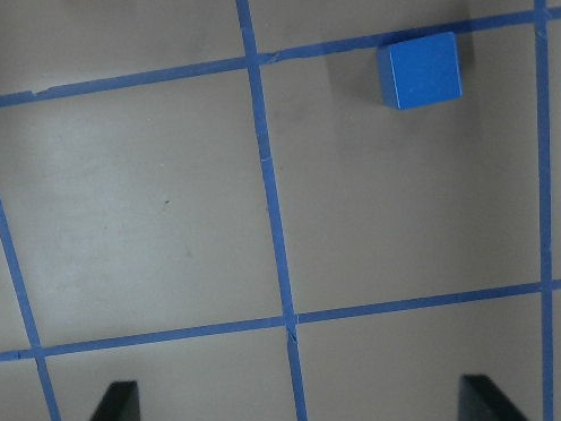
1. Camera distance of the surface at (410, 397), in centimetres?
roughly 52.5 centimetres
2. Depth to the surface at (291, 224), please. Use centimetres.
roughly 47.6 centimetres
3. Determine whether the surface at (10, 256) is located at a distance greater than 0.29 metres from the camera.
yes
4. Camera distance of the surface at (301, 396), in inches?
roughly 20.5 inches
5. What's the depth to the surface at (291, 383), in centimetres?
roughly 51.7 centimetres
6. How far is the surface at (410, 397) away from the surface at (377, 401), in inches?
roughly 1.3 inches
